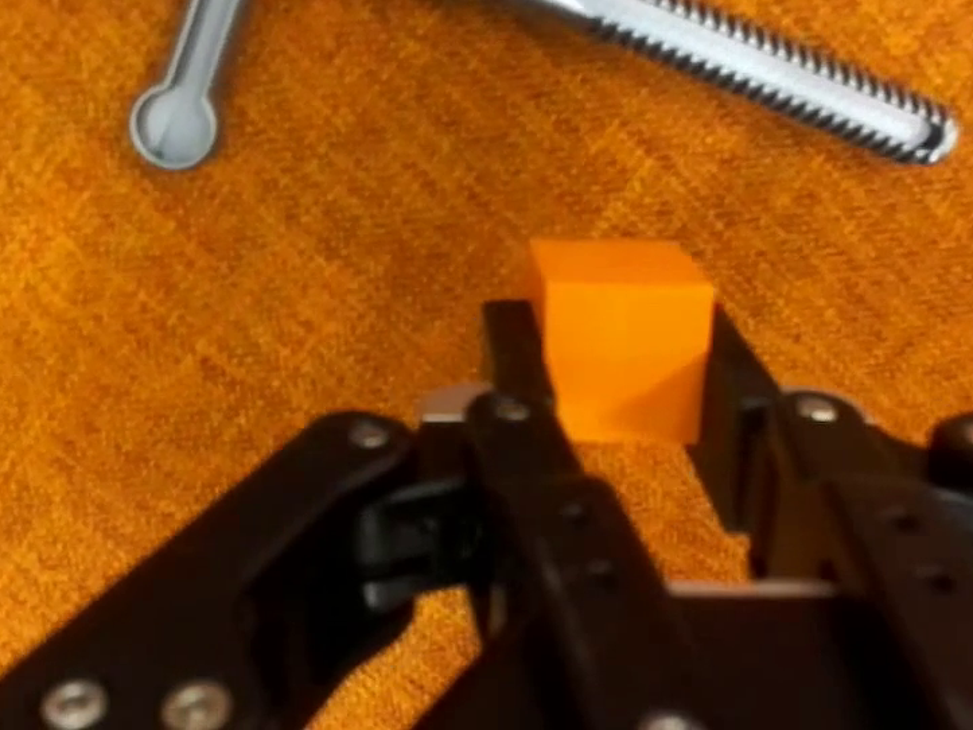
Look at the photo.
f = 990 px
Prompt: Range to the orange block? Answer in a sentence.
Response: In this image, the depth of the orange block is roughly 14.9 cm.

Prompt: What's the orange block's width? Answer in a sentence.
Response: To grasp the orange block, the gripper must open about 2.6 cm.

